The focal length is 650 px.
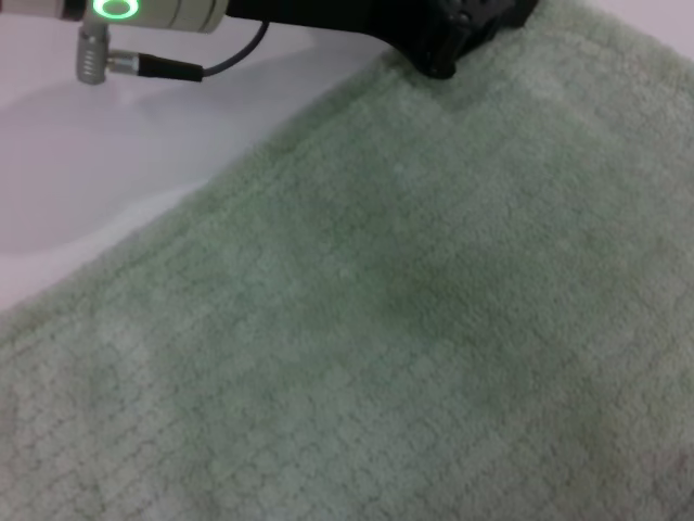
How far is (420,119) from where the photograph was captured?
10.94 inches

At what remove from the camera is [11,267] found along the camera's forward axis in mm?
277

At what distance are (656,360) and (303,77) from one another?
194 mm

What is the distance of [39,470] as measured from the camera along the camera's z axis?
0.743ft

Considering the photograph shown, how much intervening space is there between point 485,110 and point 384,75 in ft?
0.157

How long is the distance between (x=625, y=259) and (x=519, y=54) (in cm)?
10.6

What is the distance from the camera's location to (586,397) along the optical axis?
8.52 inches

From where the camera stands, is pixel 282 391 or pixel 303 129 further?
pixel 303 129

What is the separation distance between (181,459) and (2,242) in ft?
0.439

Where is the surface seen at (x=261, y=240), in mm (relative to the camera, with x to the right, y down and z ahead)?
(-37, -9, 259)

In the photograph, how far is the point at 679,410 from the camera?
211mm

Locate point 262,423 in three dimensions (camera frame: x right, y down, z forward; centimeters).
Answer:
(-3.1, 5.5, 22.5)

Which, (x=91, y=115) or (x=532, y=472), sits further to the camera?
(x=91, y=115)

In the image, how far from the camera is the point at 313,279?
249 millimetres

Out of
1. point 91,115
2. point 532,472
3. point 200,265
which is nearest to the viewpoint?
point 532,472

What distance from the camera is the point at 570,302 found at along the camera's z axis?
23.2 centimetres

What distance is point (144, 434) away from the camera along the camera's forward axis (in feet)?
0.748

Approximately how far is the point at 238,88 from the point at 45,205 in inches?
3.98

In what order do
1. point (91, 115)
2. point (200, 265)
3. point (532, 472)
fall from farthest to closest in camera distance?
point (91, 115)
point (200, 265)
point (532, 472)

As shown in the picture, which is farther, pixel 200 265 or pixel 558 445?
pixel 200 265

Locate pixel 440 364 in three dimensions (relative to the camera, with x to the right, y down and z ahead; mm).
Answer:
(30, 35, 227)

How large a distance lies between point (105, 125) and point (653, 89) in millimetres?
242

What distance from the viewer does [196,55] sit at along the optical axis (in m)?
0.326
